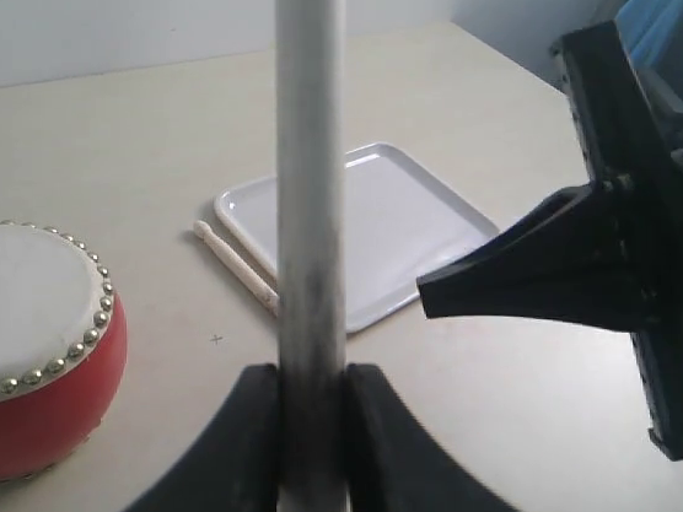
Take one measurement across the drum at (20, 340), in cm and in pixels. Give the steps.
Real span ≈ 14.2 cm
Endpoints: (20, 225), (20, 475)
Apparent span = 475 - 225 = 250 px
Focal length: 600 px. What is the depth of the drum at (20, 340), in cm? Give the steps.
Depth = focal length × real span / apparent span = 600 × 14.2 / 250 = 34.1 cm
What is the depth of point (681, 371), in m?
0.204
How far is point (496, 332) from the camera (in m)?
0.534
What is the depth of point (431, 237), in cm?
60.9
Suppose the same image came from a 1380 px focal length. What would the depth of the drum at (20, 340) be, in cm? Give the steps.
Depth = focal length × real span / apparent span = 1380 × 14.2 / 250 = 78.4 cm
